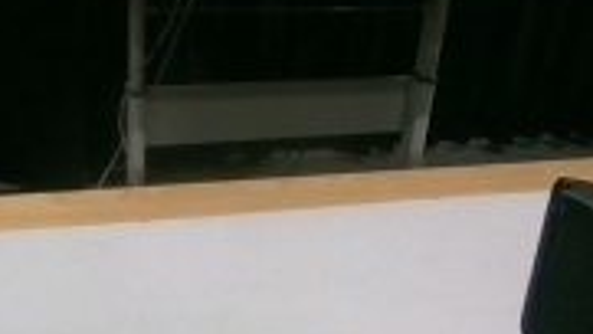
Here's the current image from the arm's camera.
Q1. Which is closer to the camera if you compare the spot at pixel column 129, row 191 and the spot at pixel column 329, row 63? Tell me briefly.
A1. The spot at pixel column 129, row 191 is in front.

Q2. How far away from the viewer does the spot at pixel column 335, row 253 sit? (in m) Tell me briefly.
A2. 0.42 m.

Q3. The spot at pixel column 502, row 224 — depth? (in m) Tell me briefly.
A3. Approximately 0.48 m.

